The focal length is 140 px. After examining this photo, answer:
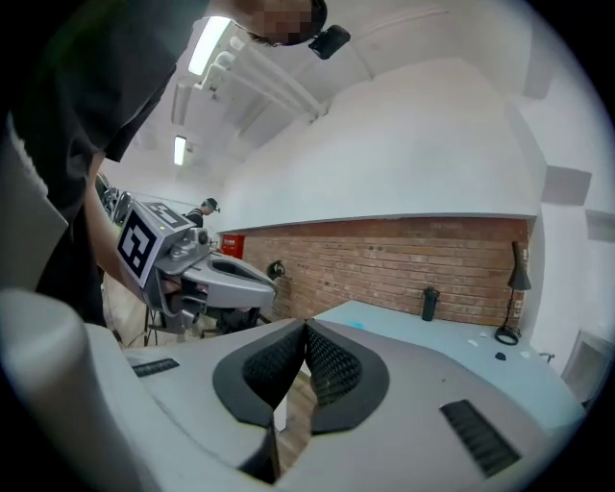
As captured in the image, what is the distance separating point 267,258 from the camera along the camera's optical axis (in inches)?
79.93

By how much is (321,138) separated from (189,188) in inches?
151.43

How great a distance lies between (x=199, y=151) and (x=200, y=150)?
5.4cm

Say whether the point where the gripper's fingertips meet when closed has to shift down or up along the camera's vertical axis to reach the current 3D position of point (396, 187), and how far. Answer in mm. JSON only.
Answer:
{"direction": "up", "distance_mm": 465}

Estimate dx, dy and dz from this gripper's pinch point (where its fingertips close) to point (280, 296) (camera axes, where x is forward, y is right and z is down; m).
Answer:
(1.674, -0.355, 0.580)

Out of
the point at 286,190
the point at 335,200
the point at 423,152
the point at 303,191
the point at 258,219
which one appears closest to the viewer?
the point at 423,152

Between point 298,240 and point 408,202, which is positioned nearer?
point 408,202

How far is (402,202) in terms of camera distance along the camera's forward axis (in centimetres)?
84.7

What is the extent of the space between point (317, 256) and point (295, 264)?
13.12 inches

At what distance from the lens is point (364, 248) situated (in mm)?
1137

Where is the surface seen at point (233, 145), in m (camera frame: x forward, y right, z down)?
(2.367, -1.494, -2.044)

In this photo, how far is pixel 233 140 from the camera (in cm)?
223.1

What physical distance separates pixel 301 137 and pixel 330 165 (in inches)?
30.21

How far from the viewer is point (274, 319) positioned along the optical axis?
183.6cm

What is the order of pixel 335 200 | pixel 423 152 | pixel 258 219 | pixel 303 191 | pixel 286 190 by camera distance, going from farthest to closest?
1. pixel 258 219
2. pixel 286 190
3. pixel 303 191
4. pixel 335 200
5. pixel 423 152

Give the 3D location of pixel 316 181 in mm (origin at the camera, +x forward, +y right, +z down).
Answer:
(1365, 82, -659)

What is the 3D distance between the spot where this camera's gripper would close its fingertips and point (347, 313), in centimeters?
88.2

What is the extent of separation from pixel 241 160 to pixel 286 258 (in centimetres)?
271.5

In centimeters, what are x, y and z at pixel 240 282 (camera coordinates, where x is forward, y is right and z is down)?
(14.7, -7.4, 3.8)

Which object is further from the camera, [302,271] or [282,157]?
[282,157]

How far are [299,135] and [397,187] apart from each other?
58.92 inches

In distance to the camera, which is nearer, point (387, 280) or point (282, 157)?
point (387, 280)

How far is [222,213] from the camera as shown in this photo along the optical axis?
3.392 meters

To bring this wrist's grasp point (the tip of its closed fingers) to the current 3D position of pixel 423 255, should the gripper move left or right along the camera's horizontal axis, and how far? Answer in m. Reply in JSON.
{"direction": "right", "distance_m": 0.798}

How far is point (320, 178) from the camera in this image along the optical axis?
1339 mm

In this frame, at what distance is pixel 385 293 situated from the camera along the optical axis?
3.244 ft

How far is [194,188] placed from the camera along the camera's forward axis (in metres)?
3.238
